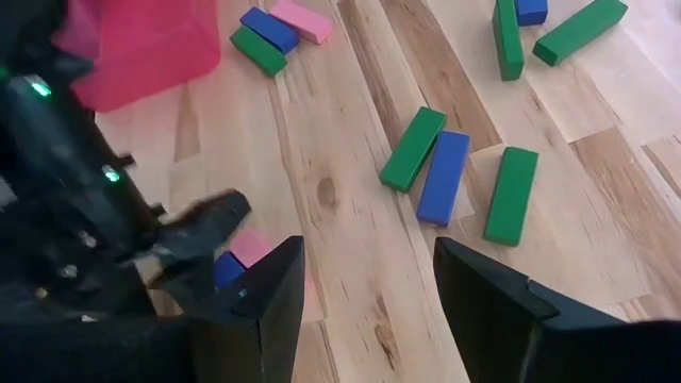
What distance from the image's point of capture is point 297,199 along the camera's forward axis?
0.307 m

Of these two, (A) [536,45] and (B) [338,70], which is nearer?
(A) [536,45]

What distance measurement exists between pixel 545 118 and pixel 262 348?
0.978ft

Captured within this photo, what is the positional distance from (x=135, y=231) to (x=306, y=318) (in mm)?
136

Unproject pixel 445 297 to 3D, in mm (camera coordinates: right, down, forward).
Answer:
(28, 30, 97)

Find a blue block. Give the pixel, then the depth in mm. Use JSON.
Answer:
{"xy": [442, 176], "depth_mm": 272}

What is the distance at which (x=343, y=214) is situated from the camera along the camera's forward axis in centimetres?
29.3

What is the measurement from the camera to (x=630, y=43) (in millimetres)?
291

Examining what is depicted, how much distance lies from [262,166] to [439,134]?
16.5cm

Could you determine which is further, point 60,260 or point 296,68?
point 296,68

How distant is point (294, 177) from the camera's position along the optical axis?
31.7 cm

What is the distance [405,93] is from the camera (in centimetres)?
32.3

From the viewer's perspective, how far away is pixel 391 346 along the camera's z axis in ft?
0.811

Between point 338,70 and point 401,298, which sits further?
point 338,70

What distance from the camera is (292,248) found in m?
0.095

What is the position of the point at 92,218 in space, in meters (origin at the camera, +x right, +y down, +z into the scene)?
(-0.153, 0.016, 0.205)

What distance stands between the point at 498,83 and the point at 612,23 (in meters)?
0.103

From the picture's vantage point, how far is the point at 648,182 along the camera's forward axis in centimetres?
24.8
